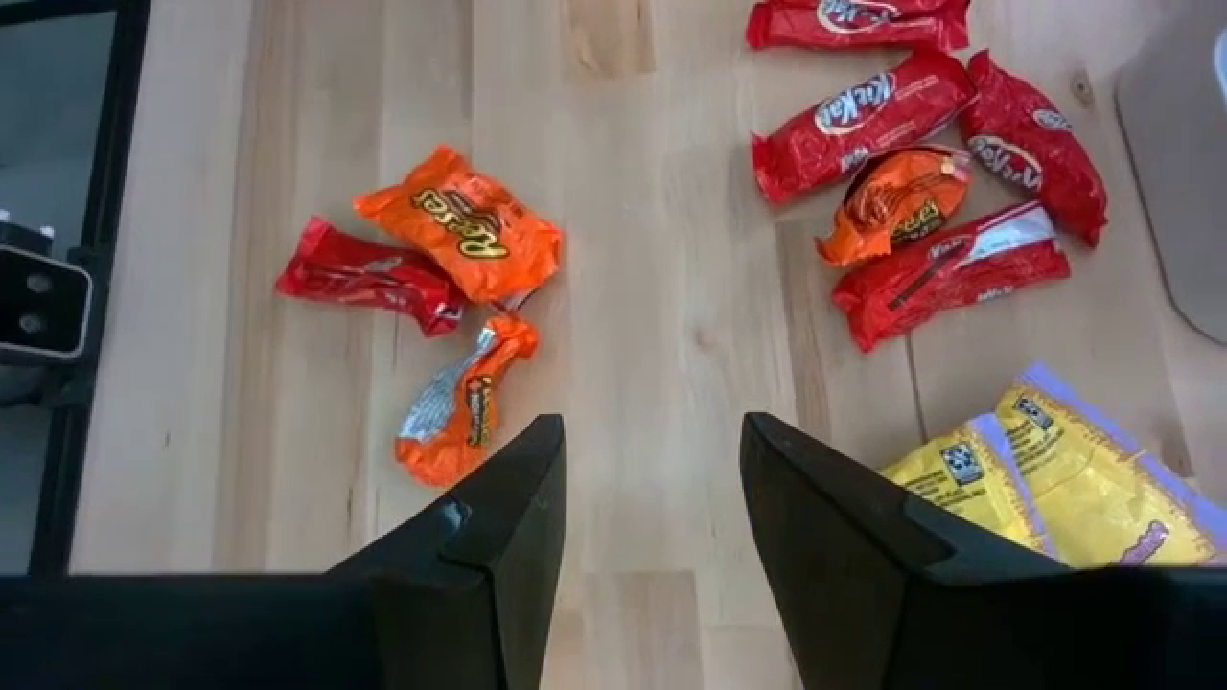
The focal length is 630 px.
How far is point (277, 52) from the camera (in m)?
0.320
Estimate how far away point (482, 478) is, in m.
0.078
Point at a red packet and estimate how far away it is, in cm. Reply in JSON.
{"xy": [347, 269], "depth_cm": 26.7}
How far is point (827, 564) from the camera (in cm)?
7.7
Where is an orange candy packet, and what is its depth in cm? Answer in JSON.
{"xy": [909, 188], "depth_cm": 23.5}
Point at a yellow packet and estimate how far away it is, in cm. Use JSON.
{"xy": [1126, 516], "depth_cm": 19.9}
